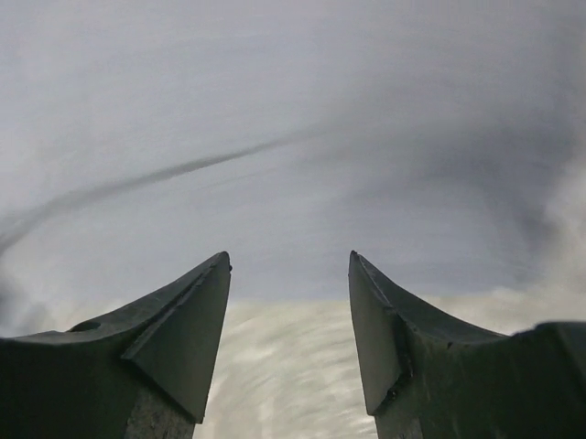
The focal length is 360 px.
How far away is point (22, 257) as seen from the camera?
256mm

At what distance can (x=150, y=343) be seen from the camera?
0.238 feet

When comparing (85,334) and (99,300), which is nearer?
(85,334)

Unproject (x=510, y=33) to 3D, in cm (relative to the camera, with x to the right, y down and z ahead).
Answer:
(9.4, -8.3, 15.9)

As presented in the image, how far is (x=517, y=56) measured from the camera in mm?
162

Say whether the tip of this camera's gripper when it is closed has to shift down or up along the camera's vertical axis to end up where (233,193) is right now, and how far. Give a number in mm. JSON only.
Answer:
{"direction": "up", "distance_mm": 33}

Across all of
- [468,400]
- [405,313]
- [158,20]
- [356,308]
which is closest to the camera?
[468,400]

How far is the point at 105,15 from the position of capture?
19.0 centimetres

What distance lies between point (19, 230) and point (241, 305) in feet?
0.536

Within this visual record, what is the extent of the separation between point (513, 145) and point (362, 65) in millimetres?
84

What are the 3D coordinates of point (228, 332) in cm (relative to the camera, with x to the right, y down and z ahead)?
(-5.1, 8.1, 25.3)

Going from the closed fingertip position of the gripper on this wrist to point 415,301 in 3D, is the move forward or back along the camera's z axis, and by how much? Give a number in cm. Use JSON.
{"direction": "back", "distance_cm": 5.6}

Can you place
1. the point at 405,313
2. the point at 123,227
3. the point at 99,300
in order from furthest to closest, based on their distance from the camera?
the point at 99,300, the point at 123,227, the point at 405,313

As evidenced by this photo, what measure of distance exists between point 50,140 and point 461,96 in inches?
9.43

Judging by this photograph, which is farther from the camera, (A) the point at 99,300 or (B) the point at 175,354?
(A) the point at 99,300

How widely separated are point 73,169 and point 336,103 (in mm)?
170

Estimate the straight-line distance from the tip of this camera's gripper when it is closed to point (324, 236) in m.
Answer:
0.066

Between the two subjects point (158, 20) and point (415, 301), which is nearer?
point (415, 301)

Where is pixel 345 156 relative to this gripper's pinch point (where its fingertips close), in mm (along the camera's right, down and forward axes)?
(30, -51, 44)

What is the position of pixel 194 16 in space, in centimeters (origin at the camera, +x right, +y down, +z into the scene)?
(-5.4, -10.3, 18.2)

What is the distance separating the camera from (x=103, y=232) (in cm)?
24.0

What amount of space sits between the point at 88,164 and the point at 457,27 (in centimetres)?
22.0

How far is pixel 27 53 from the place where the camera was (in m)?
0.205

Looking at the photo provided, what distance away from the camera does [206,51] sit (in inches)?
7.37

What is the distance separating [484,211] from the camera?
0.190m

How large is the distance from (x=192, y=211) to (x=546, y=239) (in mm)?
200

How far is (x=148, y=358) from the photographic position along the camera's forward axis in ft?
0.235
